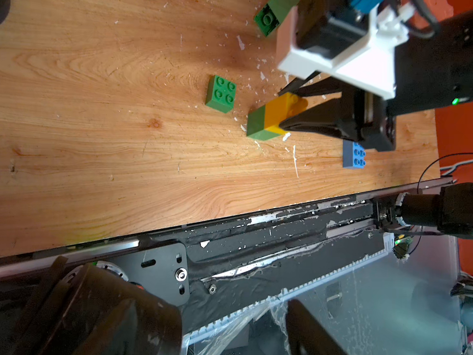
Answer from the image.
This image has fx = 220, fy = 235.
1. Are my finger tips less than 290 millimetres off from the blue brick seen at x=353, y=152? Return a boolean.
false
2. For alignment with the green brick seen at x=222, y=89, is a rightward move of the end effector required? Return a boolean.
true
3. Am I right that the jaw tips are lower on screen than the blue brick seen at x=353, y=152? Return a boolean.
True.
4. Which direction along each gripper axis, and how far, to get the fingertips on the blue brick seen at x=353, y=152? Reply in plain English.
Move the gripper 253 millimetres right, 33 millimetres down and 305 millimetres forward.
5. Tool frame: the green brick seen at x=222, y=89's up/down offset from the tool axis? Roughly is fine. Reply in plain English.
Should be 68 millimetres up.
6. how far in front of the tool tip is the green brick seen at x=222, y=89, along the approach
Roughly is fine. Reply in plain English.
About 230 millimetres, forward only.
